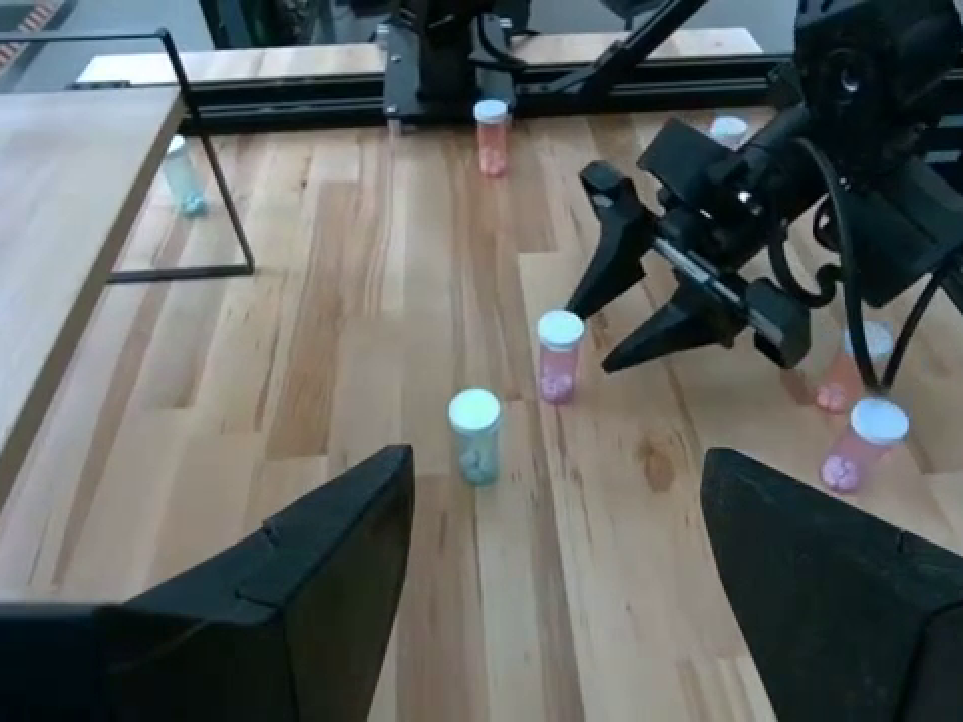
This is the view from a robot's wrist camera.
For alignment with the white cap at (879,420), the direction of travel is right.
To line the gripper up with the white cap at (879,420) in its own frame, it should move 17.7 cm right and 8.3 cm down.
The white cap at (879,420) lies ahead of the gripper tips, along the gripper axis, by 20.6 cm.
